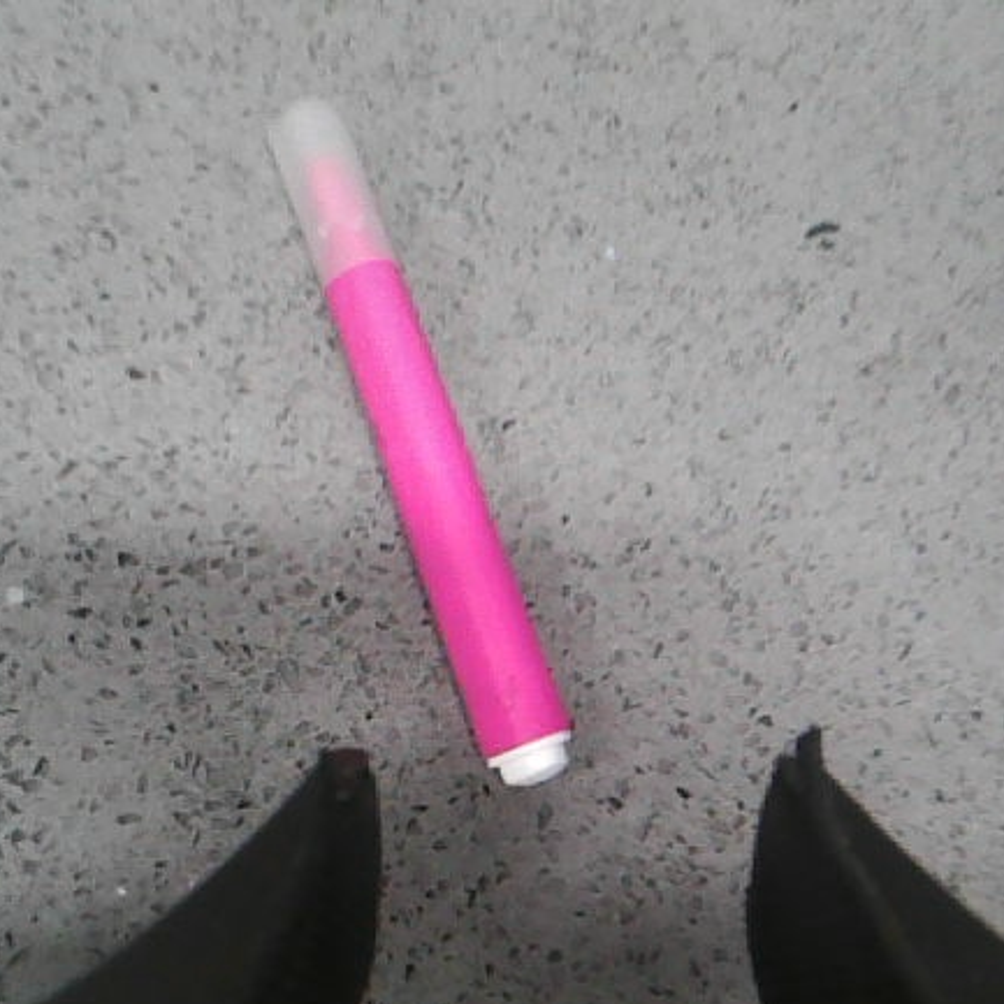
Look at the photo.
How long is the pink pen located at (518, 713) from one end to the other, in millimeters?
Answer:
roughly 135 millimeters
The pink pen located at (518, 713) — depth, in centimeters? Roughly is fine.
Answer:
roughly 19 centimeters
